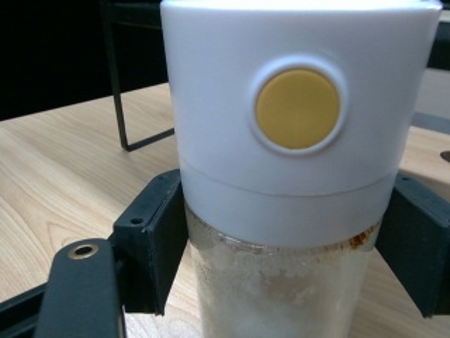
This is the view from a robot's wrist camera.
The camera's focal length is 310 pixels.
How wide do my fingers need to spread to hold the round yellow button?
That'd be about 0.015m.
